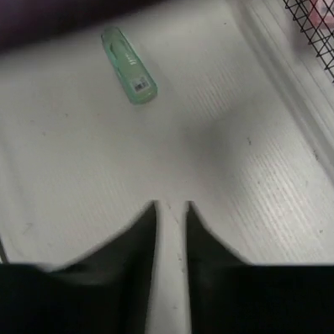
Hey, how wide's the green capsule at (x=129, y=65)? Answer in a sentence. Edge to edge, the green capsule at (x=129, y=65) spans 28 millimetres.
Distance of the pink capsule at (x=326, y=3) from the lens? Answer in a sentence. Relative to the camera, the pink capsule at (x=326, y=3) sits at a depth of 292 millimetres.
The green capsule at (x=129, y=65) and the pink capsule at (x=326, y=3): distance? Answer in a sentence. The segment joining the green capsule at (x=129, y=65) and the pink capsule at (x=326, y=3) has a length of 187 millimetres.
